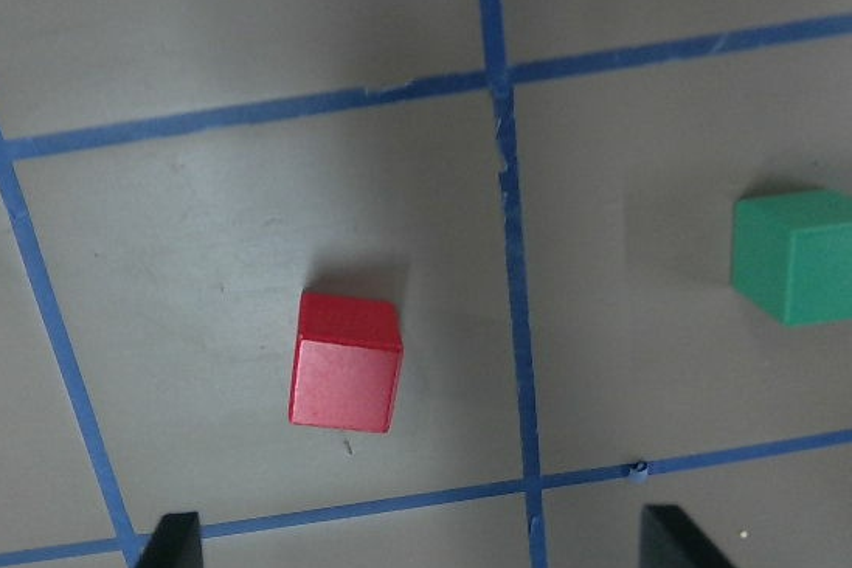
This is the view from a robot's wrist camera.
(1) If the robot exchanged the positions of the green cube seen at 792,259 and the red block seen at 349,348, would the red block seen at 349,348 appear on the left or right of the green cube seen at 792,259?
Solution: right
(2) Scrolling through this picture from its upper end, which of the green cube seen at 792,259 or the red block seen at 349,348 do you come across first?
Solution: the green cube
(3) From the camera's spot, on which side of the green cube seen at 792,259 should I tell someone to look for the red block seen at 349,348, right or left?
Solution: left
